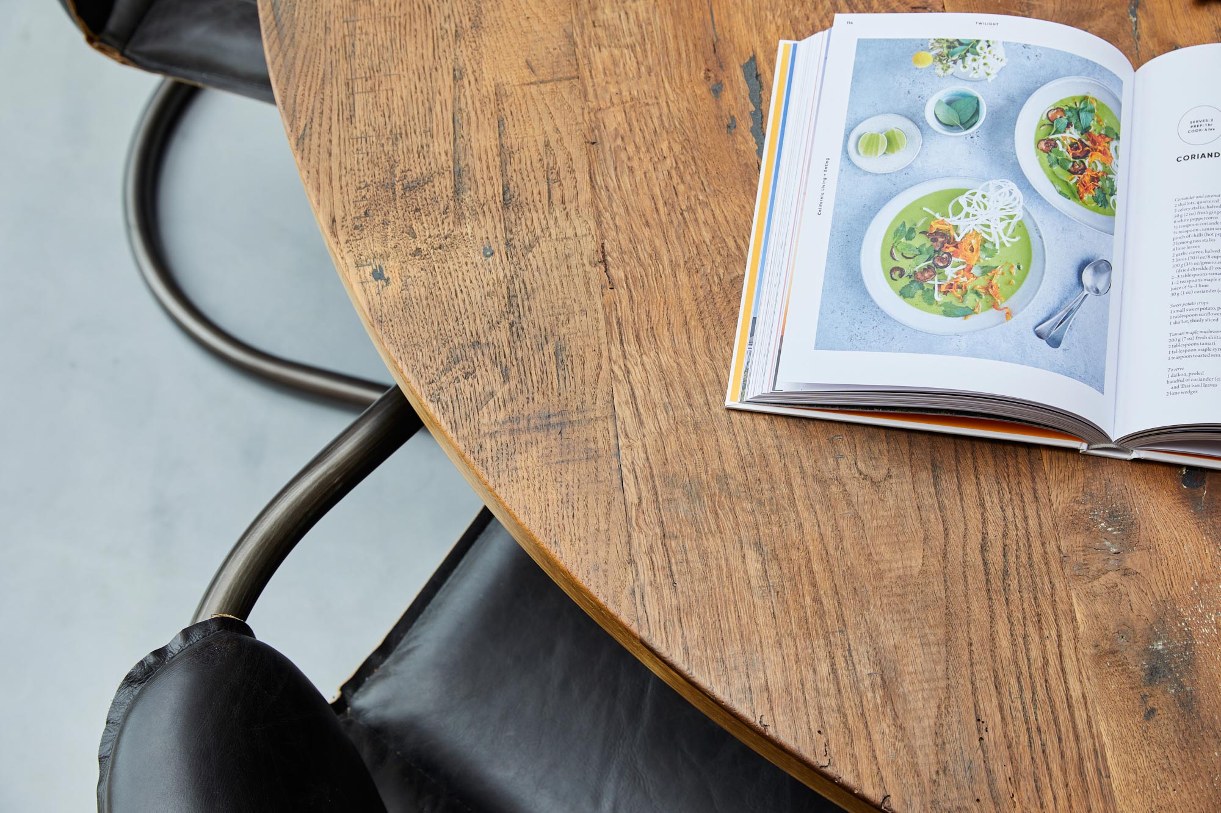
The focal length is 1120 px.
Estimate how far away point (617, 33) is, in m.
0.797
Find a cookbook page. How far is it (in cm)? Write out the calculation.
Pixel: (961, 211)
Edge pixels: (935, 387), (990, 17)
Apparent span = sqrt((990 - 935)^2 + (387 - 17)^2) = 374 px
Actual span ≈ 23.5 cm
Distance = focal length * actual span / apparent span = 1120 * 23.5 / 374 = 70.4 cm
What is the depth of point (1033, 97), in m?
0.724
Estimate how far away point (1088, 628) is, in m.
0.652
